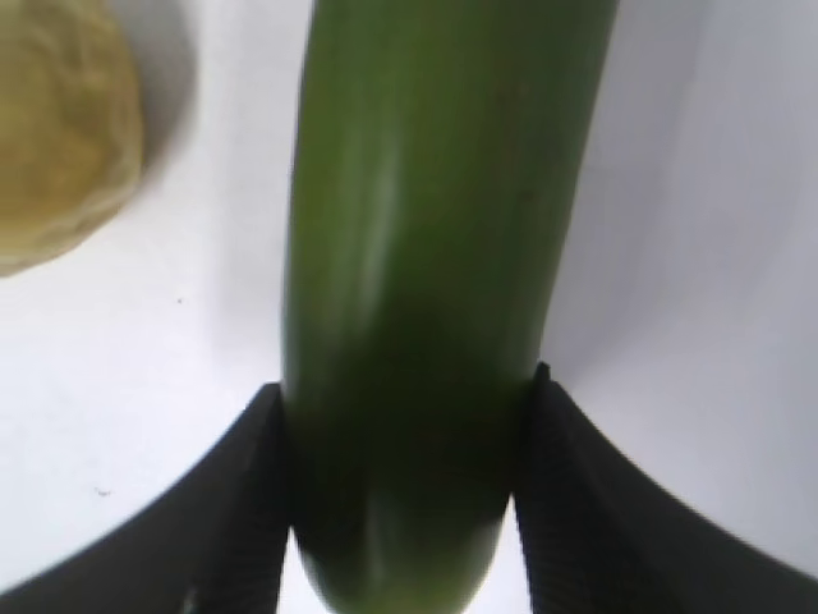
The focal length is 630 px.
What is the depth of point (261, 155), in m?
0.135
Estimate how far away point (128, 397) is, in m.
0.155
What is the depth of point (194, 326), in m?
0.147
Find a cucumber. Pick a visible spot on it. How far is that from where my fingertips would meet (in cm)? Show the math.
Where the fingertips would meet: pixel (405, 415), depth ~ 12.1 cm
Cucumber: pixel (444, 111), depth ~ 8.5 cm
Ahead = object depth - fingertip depth = 8.5 - 12.1 = -3.6 cm
Right of the fingertips ~ 0.6 cm
Down from the fingertips ~ -4.9 cm
Straight-line distance = sqrt(ahead**2 + right**2 + down**2) = sqrt((-3.6)**2 + 0.6**2 + (-4.9)**2) = 6.1 cm
